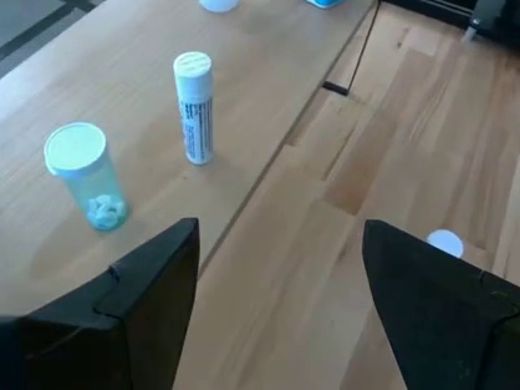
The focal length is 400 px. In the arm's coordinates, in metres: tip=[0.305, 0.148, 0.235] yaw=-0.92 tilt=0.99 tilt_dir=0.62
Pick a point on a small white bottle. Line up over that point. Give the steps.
Small white bottle: pixel (193, 61)
Spot straight below the gripper: (253, 388)
Gap right in the picture ≈ -0.038 m
Gap up in the picture ≈ 0.105 m
Picture right, in the arm's axes = (cos(yaw), sin(yaw)) = (cos(-0.92), sin(-0.92)) = (0.606, -0.796)
Picture up, in the arm's axes = (-sin(yaw), cos(yaw)) = (0.796, 0.606)
Move = gap right × picture right + gap up × picture up = -0.038 × (0.606, -0.796) + 0.105 × (0.796, 0.606) = (0.061, 0.094) m
New position = tip + move = (0.305, 0.148) + (0.061, 0.094) = (0.366, 0.242) m
Distance to move = √(0.061² + 0.094²) = 0.112 m
Already lined up (within 0.02 m)? 0.112 ≥ 0.02, so no
